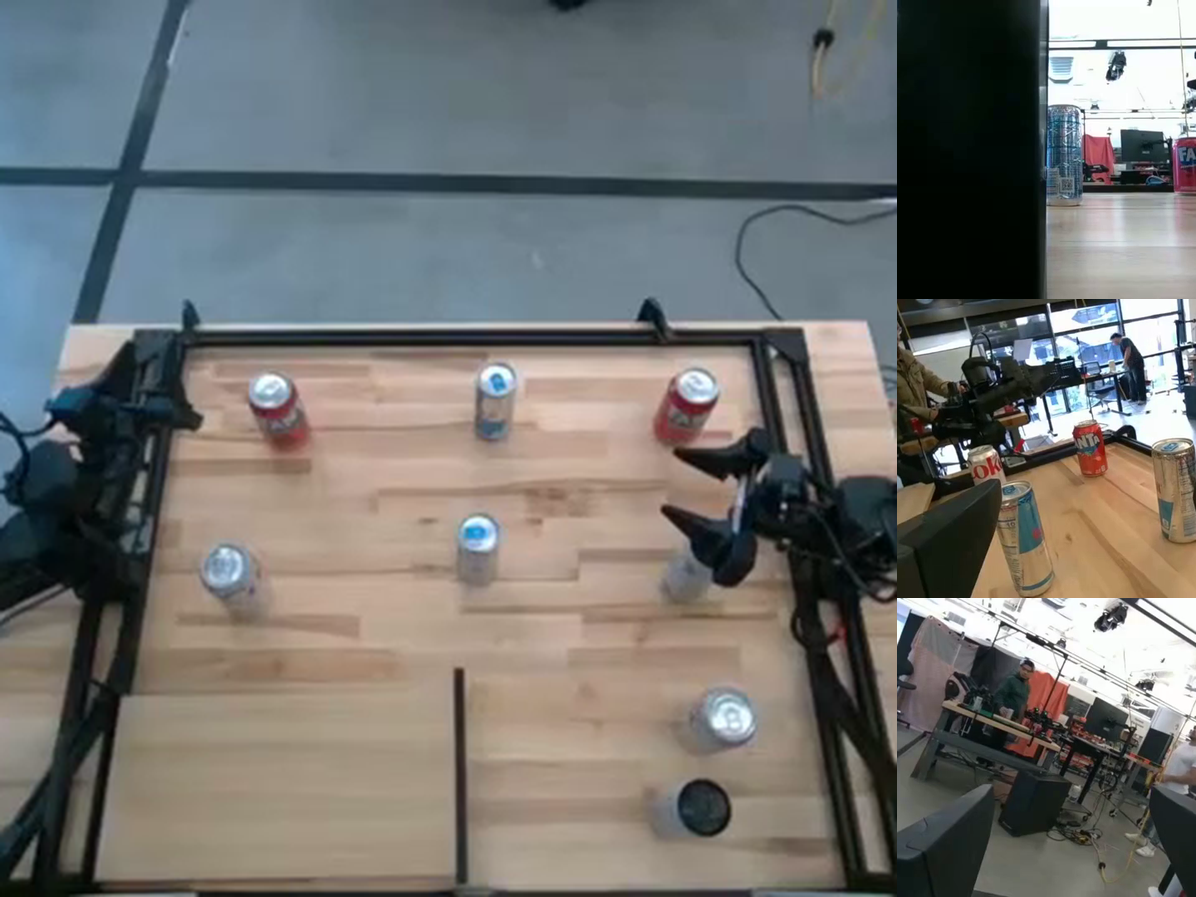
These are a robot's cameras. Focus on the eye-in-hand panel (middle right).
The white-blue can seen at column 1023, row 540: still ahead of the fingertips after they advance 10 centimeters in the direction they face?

Yep.

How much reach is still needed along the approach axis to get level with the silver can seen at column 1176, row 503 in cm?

Around 20.1 centimeters.

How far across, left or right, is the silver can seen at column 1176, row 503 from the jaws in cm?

Right 11.5 centimeters.

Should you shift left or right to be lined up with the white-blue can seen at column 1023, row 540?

Left.

